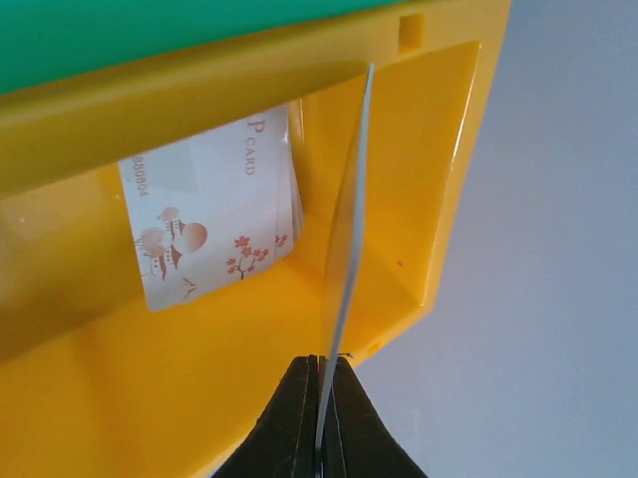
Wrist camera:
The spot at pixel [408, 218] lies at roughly 5.4 inches from the camera.
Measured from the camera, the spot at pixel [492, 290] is 7.5 inches away.
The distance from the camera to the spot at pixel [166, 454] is 4.8 inches.
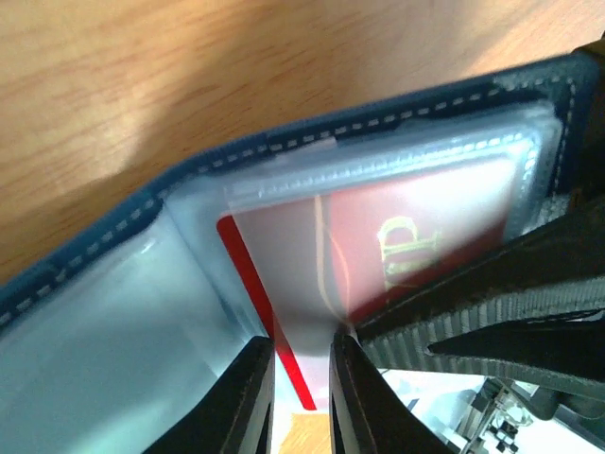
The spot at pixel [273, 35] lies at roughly 3.0 inches from the camera.
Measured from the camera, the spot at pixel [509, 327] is 3.6 inches away.
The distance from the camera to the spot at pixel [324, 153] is 2.6 inches.
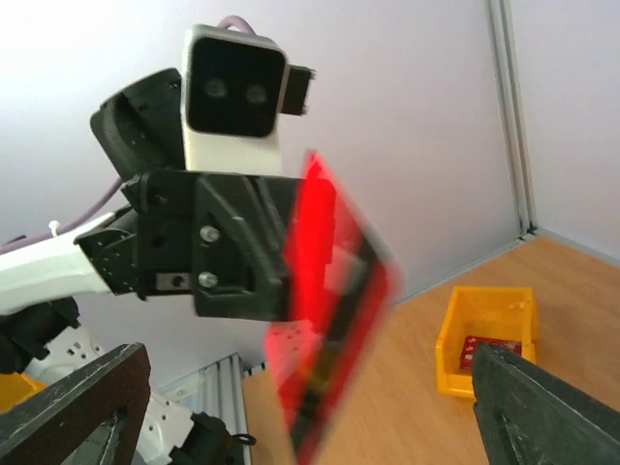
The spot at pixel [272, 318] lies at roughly 4.8 inches from the camera.
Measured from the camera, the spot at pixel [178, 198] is 6.8 inches away.
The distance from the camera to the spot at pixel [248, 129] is 7.2 inches.
